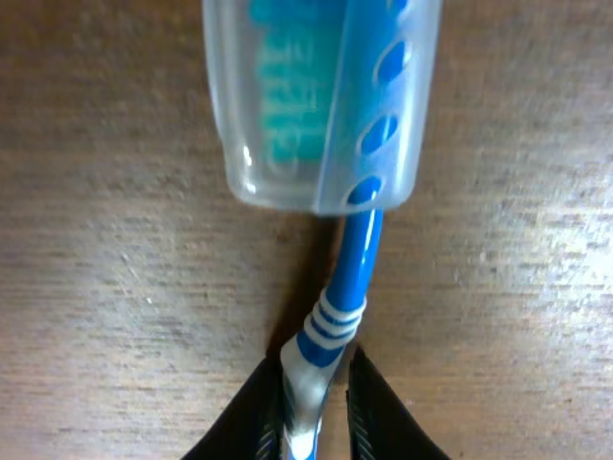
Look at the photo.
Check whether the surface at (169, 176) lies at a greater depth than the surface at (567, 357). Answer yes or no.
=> No.
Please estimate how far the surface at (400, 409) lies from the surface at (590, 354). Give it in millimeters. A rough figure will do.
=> 54 mm.
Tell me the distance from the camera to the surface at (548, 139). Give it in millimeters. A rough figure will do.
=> 62 mm.
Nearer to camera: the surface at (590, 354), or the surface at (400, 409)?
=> The surface at (400, 409).
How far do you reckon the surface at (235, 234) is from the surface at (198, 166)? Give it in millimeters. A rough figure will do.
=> 14 mm.
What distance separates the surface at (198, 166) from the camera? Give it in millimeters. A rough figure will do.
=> 67 mm.
